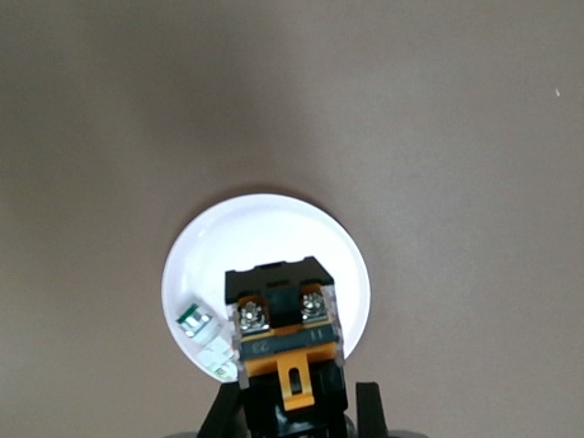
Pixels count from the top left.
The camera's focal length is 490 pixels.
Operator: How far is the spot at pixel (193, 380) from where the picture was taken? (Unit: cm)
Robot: ~47.8 cm
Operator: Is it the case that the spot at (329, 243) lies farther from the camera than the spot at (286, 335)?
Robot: yes
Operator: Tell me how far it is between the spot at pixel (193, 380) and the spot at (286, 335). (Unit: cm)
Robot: ~37.9 cm
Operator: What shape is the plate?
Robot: The plate is round.
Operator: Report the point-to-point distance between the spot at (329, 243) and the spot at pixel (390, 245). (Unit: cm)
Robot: ~5.6 cm
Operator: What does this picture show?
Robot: A gripper holds a black and orange electrical-looking part with metal screws over a white plate, which has a small pale item with a green end on it and sits on a plain brownish-grey surface.
